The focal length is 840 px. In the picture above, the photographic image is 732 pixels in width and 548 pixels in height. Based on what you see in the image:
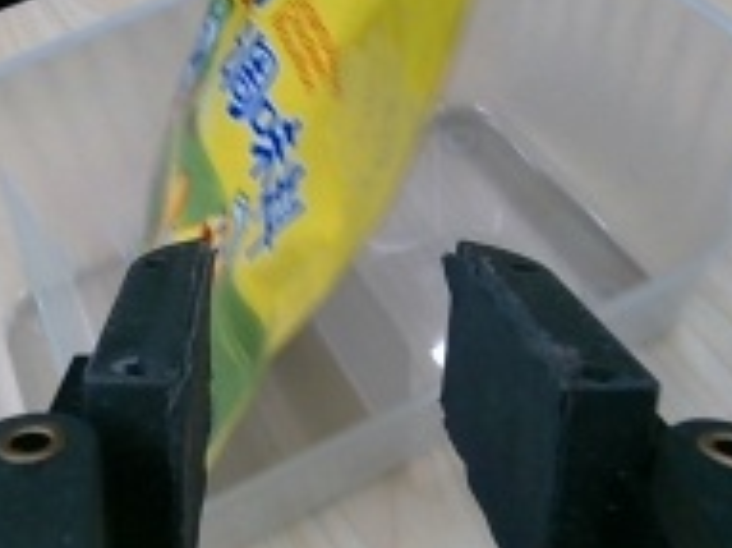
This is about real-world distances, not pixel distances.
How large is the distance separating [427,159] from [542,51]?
0.192ft

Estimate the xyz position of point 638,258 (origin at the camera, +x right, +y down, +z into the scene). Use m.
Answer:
(0.092, -0.006, 0.302)

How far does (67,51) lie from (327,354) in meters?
0.131

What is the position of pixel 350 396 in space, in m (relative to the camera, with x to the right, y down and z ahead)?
(-0.006, 0.040, 0.278)

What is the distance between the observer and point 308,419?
0.273m

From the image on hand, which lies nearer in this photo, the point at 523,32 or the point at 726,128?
the point at 726,128

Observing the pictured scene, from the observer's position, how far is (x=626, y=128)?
0.286 metres

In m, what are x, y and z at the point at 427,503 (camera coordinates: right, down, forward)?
(0.017, 0.067, 0.252)

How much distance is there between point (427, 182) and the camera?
328mm

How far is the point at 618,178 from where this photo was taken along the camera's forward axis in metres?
0.300

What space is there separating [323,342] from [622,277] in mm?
104

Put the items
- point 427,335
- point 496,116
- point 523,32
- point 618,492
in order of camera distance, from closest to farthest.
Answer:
point 618,492
point 427,335
point 523,32
point 496,116

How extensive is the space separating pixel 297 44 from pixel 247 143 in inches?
0.99

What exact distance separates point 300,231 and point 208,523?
0.297ft

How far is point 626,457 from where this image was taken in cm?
7.6

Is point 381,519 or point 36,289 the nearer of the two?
point 381,519

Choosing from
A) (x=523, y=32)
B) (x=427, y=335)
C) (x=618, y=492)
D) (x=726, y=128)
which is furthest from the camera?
(x=523, y=32)

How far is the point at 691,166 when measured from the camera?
264mm

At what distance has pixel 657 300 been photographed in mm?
241

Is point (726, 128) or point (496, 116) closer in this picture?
point (726, 128)

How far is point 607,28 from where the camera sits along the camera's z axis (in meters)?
0.275

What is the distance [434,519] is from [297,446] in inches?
1.90

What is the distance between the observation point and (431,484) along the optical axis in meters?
0.255
